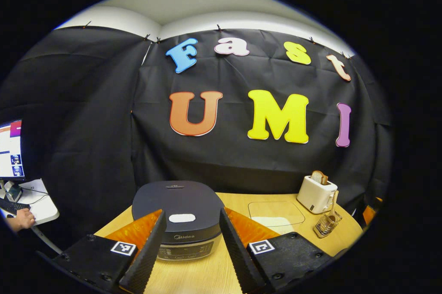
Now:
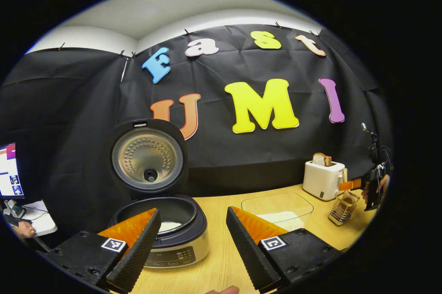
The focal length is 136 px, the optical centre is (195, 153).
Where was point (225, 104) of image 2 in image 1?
[245, 108]
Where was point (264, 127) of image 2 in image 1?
[276, 137]
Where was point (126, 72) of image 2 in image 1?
[148, 57]
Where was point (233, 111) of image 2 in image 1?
[252, 116]
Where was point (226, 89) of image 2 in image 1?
[249, 94]
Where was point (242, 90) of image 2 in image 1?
[264, 98]
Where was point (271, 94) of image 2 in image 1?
[290, 108]
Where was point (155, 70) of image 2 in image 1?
[179, 60]
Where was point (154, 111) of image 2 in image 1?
[173, 101]
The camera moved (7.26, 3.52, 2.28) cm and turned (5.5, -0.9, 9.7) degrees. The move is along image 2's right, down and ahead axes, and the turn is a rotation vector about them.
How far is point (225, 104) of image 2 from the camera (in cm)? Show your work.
Match in image 1: (245, 108)
Lens distortion: too large to triangulate
Depth ≈ 59.1 cm
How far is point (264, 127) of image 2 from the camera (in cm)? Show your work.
Match in image 1: (276, 137)
Lens distortion: too large to triangulate
Depth ≈ 53.9 cm
